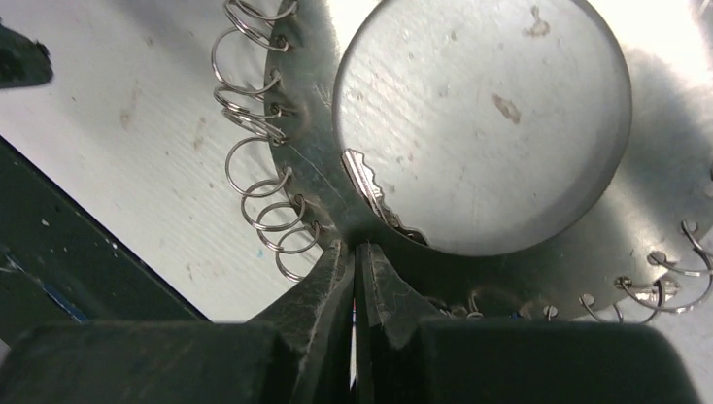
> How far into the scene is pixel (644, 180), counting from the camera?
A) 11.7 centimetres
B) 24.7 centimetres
A) 11.7 centimetres
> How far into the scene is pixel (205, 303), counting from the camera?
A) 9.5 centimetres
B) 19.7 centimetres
B) 19.7 centimetres
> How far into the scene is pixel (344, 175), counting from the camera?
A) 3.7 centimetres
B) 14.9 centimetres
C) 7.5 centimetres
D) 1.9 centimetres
B) 14.9 centimetres
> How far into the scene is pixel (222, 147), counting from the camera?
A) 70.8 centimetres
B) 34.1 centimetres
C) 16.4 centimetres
C) 16.4 centimetres
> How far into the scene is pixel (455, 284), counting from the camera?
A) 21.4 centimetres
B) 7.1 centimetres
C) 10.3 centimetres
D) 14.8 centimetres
D) 14.8 centimetres
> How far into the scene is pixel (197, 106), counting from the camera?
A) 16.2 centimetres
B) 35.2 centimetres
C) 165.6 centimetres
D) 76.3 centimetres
A) 16.2 centimetres
